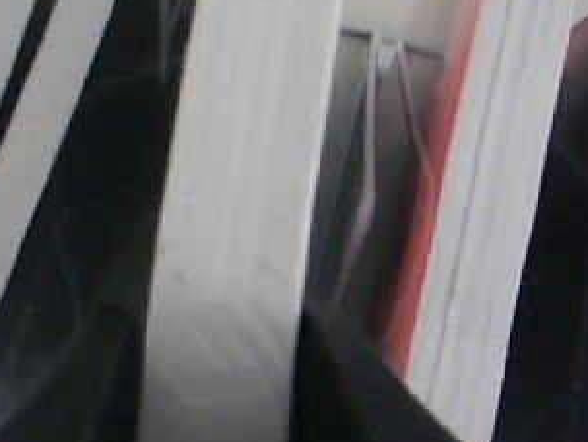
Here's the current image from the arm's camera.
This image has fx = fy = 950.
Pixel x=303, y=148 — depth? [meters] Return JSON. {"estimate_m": 0.102}
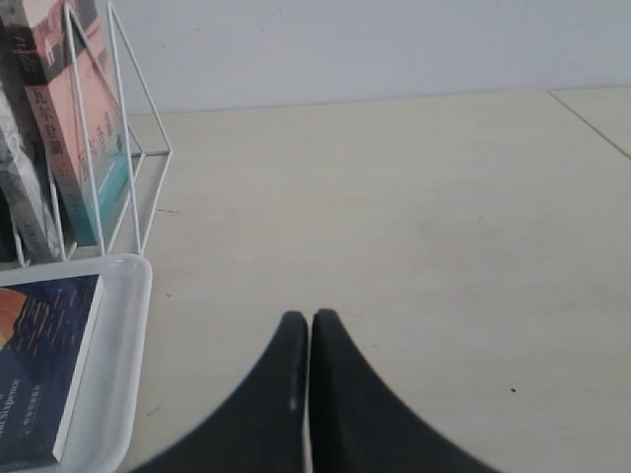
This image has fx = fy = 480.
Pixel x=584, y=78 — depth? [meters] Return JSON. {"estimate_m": 0.669}
